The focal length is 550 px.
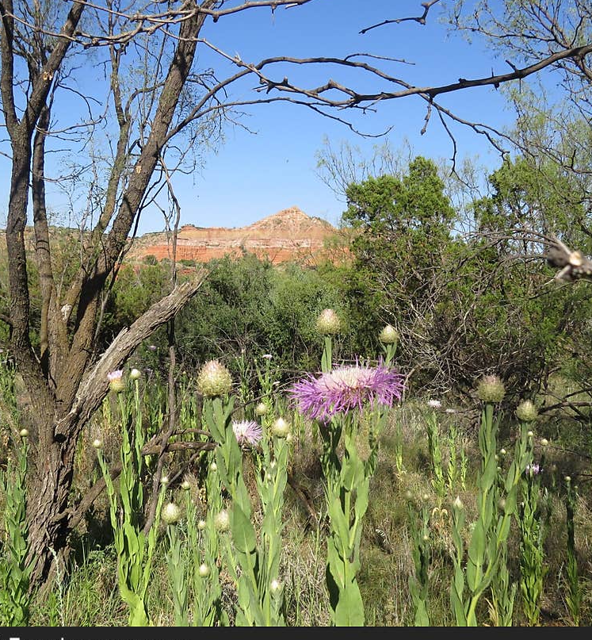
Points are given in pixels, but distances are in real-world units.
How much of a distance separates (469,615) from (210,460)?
188 cm

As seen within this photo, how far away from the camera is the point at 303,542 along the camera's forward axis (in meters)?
3.23

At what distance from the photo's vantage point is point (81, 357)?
3.32 meters

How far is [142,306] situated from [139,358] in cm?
108

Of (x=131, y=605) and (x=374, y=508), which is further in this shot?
(x=374, y=508)

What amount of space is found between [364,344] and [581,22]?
15.4 ft

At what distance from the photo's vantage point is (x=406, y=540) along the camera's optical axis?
125 inches

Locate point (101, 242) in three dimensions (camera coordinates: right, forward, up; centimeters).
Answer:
(-119, 335, 48)

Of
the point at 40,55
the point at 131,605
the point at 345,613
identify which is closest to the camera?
the point at 345,613

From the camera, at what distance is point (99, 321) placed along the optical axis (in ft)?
10.0

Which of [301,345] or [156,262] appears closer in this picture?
[156,262]

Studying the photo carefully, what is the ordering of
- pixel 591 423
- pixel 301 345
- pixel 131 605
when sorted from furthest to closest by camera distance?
pixel 301 345, pixel 591 423, pixel 131 605

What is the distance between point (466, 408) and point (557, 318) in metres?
1.47

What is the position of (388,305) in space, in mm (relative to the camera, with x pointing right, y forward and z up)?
(1142, 6835, 179)

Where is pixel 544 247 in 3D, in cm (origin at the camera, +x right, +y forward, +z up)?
(151, 339, 44)

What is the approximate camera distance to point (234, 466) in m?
1.21

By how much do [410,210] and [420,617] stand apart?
252 inches

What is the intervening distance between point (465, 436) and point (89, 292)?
392cm

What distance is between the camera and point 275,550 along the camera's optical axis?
52.9 inches

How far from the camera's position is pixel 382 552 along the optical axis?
3.21m

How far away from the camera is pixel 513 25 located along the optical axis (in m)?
4.18
